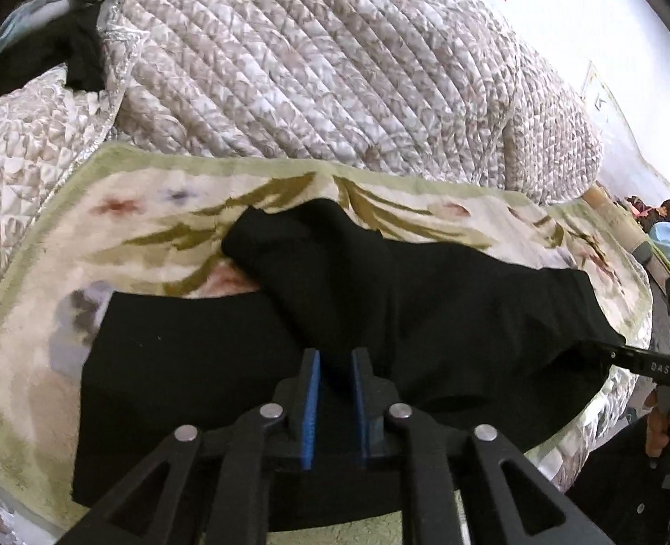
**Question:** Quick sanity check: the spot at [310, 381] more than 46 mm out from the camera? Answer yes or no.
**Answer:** yes

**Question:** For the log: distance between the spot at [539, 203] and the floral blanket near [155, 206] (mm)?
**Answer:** 995

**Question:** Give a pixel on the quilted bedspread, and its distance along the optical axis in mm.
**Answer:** [337, 60], 391 mm

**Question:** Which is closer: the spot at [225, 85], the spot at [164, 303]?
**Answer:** spot at [164, 303]

